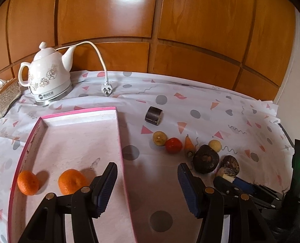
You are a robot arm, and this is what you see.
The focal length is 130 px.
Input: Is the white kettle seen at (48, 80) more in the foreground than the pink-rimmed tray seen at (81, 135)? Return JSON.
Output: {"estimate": false}
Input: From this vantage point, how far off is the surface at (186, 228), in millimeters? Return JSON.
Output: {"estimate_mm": 119}
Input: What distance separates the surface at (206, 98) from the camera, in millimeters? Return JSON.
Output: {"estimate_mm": 396}
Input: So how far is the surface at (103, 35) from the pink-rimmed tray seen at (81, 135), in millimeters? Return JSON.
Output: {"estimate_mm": 354}
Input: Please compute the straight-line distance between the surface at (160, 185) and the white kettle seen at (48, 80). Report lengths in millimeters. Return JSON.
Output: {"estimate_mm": 383}
